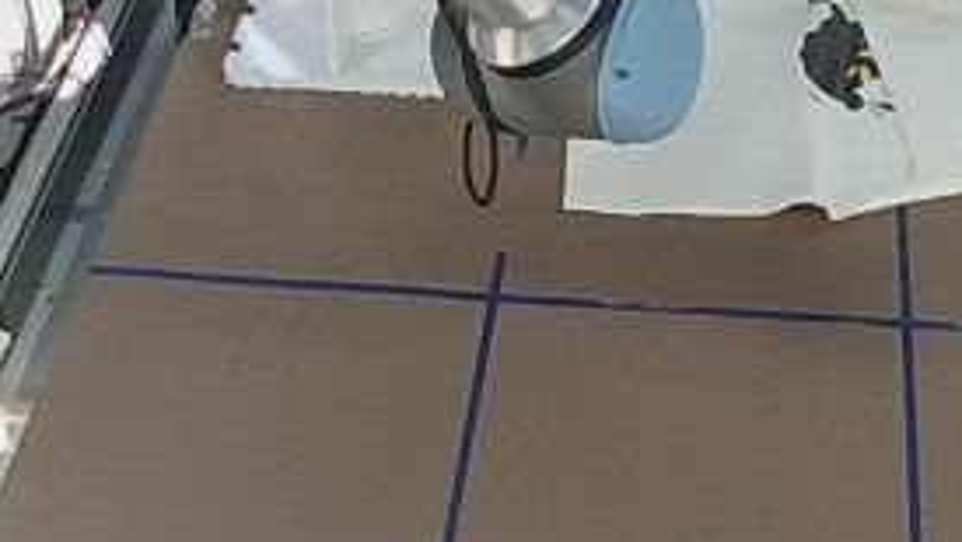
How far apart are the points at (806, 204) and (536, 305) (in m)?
0.291
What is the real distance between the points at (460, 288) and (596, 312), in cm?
13.7
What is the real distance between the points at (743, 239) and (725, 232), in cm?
1.9
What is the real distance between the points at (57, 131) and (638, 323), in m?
1.602
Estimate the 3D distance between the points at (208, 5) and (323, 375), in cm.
51.5
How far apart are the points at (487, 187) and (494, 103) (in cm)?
43.3
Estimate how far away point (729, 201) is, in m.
1.314
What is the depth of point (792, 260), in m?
1.278
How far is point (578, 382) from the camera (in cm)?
119.4
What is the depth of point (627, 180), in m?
1.333
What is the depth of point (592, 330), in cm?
122.6
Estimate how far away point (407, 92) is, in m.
1.396
